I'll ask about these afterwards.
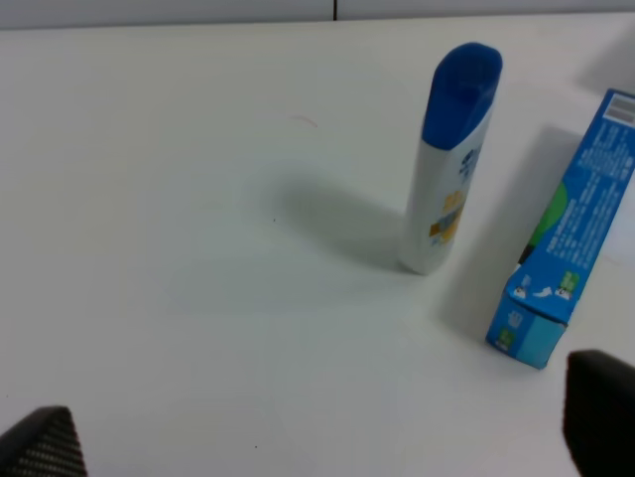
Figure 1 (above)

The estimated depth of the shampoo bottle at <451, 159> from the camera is 36.0 cm.
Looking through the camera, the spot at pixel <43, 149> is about 54.8 cm away.
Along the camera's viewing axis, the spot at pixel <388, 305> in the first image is 44.8 cm out.
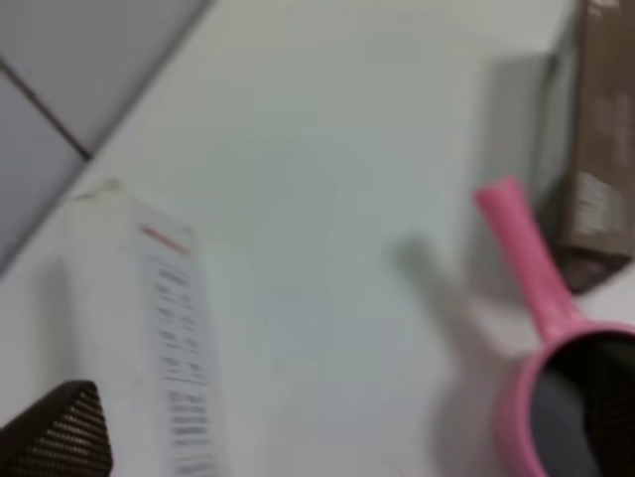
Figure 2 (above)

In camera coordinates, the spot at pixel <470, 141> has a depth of 35.2 cm.
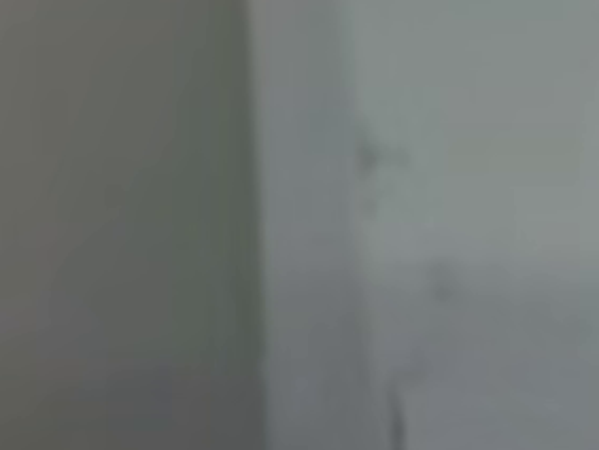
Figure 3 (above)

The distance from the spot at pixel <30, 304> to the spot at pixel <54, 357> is 0.9 cm.
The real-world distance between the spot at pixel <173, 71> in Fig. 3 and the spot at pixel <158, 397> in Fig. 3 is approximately 4.9 cm.
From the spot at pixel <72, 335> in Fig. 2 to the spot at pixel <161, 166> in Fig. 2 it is 10.6 cm.
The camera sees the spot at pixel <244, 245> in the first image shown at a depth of 48.1 cm.
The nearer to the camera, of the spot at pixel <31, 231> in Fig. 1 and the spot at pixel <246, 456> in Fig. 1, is the spot at pixel <246, 456> in Fig. 1.
